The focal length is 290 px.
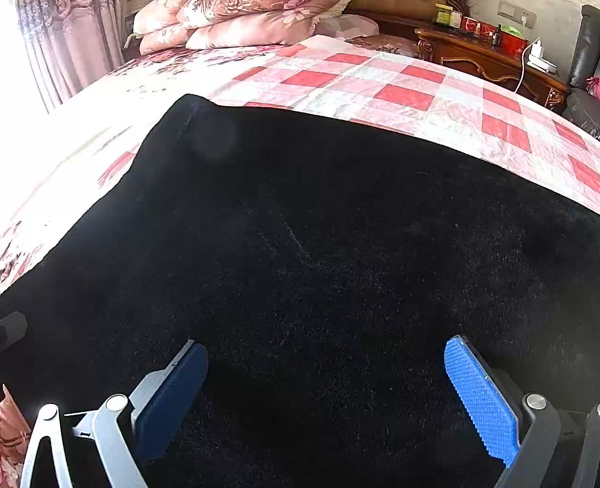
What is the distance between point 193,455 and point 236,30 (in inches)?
49.89

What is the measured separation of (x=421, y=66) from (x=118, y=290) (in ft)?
1.455

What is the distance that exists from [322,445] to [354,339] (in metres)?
0.047

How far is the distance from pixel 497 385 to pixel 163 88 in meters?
1.012

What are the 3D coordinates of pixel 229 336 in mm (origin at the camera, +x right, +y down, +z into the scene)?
(-32, 41, 122)

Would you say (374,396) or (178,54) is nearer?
(374,396)

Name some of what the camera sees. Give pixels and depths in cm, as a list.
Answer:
- nightstand (486, 55): 64.4 cm

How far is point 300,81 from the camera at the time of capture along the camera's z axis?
0.975 feet

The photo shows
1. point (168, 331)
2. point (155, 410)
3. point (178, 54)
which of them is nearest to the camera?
point (155, 410)

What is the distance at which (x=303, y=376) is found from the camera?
0.355 ft

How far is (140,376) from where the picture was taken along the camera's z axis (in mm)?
111

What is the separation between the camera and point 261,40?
0.908 meters

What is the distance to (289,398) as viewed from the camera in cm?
10.3

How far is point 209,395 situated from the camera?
0.106 m

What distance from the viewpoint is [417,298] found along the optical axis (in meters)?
0.122

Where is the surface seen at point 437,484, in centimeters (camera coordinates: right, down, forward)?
(5.1, 9.3, 7.1)

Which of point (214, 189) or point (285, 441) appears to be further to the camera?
point (214, 189)

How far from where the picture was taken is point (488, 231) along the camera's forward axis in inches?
5.32
